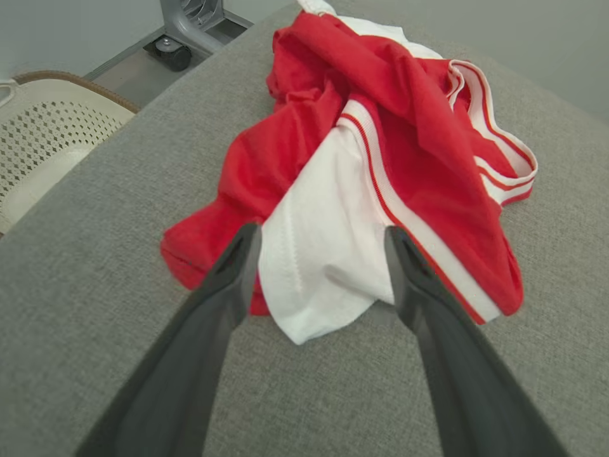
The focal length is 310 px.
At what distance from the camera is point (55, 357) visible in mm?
142

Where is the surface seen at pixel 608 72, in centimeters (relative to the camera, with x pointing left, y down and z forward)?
(-50.1, -25.8, 46.6)

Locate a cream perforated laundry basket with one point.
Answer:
[3, 152]

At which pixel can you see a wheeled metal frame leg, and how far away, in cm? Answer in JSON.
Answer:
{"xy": [186, 25], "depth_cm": 61.8}

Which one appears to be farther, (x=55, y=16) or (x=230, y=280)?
(x=55, y=16)

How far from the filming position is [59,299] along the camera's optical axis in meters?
0.15

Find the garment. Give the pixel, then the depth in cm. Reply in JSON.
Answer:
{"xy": [365, 184], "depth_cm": 15.5}

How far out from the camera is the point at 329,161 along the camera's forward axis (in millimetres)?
145

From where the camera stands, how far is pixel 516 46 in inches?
19.41

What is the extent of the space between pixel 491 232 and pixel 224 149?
0.533 feet

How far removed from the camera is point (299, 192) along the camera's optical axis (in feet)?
0.46

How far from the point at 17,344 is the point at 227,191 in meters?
0.12

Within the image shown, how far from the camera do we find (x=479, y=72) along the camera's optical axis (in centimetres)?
23.5

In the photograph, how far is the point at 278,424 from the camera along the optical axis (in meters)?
0.14

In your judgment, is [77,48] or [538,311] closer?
[538,311]

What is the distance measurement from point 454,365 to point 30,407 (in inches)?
6.79

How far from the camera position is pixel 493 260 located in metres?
0.13

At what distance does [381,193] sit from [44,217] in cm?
18.6

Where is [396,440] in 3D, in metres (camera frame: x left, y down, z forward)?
(-0.043, 0.100, 0.145)

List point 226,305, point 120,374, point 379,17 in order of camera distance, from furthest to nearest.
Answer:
point 379,17 > point 120,374 > point 226,305
